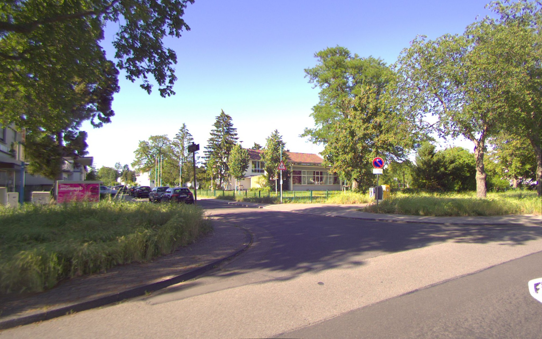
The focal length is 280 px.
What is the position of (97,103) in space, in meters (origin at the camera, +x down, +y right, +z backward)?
(-4.14, -11.10, -17.59)

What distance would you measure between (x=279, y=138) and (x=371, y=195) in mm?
13792

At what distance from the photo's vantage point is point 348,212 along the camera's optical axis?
45.7 feet

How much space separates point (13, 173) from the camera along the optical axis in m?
20.8

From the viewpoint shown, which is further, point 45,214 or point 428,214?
point 428,214

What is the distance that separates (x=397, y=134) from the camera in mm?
19622

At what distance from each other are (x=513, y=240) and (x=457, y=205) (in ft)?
22.1

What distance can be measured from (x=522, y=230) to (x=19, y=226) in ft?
44.7

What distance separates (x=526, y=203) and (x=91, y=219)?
63.9 feet

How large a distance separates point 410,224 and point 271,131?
22493 millimetres

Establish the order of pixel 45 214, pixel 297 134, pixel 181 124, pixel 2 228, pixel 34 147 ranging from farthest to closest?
1. pixel 181 124
2. pixel 297 134
3. pixel 34 147
4. pixel 45 214
5. pixel 2 228

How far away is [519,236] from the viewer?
7.67 metres

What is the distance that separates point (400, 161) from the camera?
166 feet

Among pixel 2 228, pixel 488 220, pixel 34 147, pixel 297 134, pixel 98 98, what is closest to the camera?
pixel 2 228

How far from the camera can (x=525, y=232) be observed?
8314 millimetres

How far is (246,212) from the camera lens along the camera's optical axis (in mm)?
14459

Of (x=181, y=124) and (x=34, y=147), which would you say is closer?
(x=34, y=147)

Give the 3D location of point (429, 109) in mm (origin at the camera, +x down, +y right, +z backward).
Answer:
(-3443, 8992, -16017)

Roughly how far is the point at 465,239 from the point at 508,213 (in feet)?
26.3

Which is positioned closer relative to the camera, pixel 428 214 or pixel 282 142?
pixel 428 214

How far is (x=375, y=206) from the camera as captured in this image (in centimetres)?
1424

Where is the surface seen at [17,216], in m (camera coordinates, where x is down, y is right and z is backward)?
(1.16, -6.93, -7.52)

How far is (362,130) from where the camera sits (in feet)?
71.8
